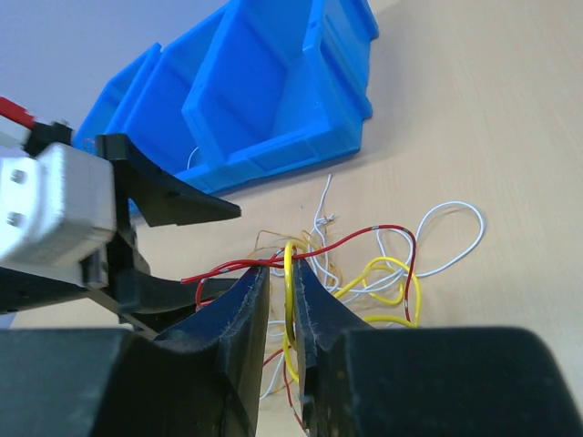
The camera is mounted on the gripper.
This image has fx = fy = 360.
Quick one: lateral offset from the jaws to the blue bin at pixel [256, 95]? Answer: left by 3.9 cm
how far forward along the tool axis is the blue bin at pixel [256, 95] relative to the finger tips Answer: about 32.3 cm
